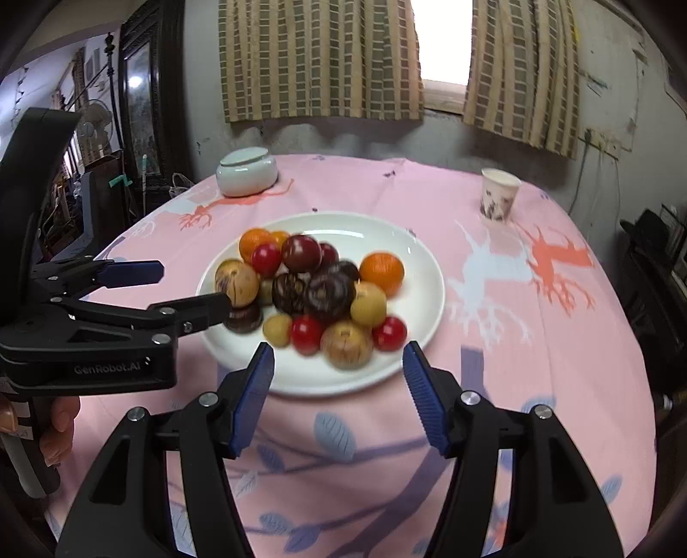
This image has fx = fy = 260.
As the crow flies, the surface at (257, 119) to the surface at (255, 277) is forty-two inches.
The surface at (500, 418) lies at a distance from the surface at (396, 107) of about thirty-nine inches.
Of the two, the surface at (549, 173) and the surface at (500, 418), the one nearest the camera is the surface at (500, 418).
